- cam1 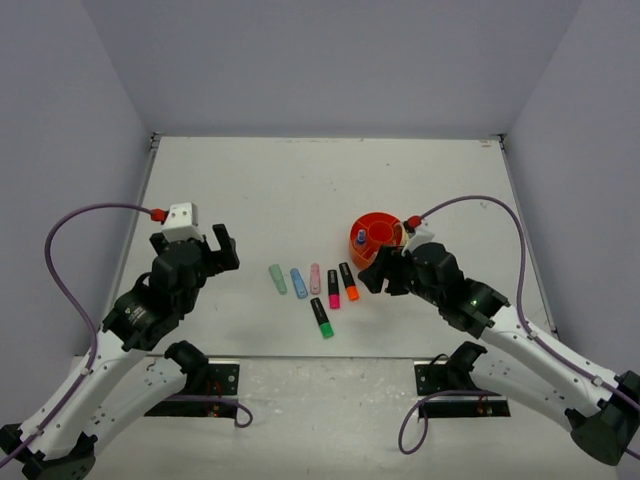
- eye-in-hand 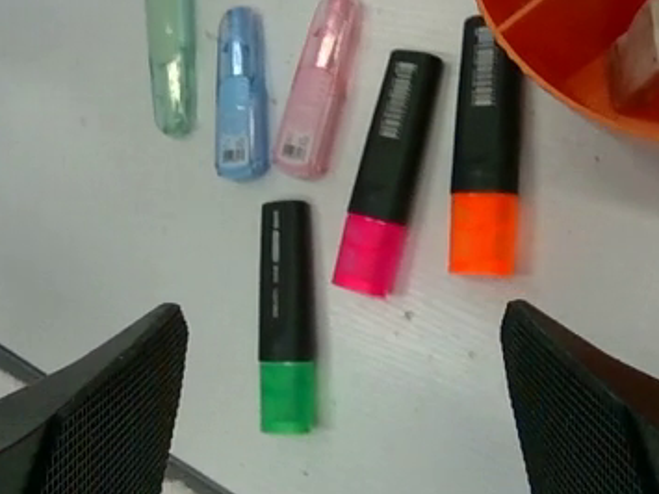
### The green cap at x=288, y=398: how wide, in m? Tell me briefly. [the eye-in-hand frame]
roughly 0.024 m

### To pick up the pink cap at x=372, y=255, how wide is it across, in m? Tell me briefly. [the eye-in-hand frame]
Roughly 0.026 m.

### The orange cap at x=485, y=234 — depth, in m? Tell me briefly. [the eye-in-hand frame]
About 0.284 m from the camera.

